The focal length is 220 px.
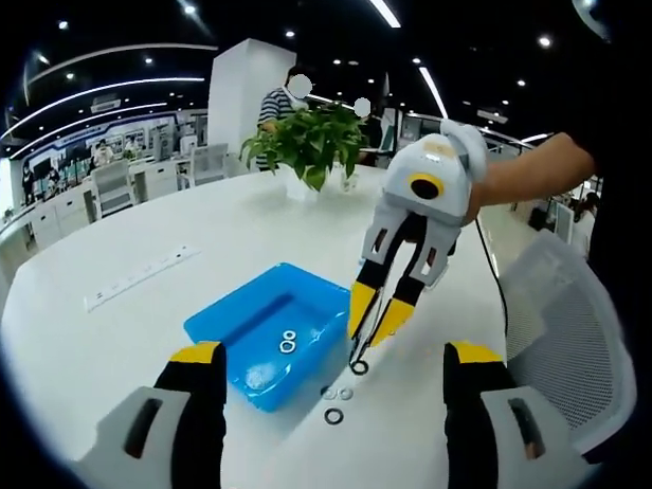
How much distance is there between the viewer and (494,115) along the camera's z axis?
3530 mm

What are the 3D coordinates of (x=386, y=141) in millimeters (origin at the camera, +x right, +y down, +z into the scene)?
(530, -912, 1774)

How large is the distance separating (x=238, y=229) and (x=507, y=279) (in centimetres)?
63.4

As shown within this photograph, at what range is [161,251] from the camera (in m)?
0.399

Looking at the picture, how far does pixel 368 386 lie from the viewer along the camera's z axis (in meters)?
0.198

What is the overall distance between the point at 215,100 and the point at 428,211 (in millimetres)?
3779

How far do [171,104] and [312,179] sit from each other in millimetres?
5624

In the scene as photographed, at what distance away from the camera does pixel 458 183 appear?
0.448 feet

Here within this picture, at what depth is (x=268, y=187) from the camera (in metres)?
0.904

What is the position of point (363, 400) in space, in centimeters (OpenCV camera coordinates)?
(3.6, 15.8, 18.4)

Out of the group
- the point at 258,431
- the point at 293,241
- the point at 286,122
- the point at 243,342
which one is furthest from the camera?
the point at 286,122

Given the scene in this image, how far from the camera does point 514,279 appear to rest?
33.7 cm

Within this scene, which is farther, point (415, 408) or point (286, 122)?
point (286, 122)

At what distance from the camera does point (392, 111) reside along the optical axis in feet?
5.843

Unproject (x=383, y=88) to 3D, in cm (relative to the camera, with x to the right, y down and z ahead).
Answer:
(48.5, -135.3, 154.5)

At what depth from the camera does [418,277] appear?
6.94 inches

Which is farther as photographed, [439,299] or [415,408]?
[439,299]

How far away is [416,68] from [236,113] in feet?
10.819

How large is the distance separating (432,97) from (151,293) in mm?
5701

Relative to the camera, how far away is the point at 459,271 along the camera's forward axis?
1.349 feet

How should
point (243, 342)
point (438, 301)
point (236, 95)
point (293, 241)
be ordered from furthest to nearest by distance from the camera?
point (236, 95) > point (293, 241) > point (438, 301) > point (243, 342)

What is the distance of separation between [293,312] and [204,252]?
0.250m

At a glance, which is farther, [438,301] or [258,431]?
[438,301]
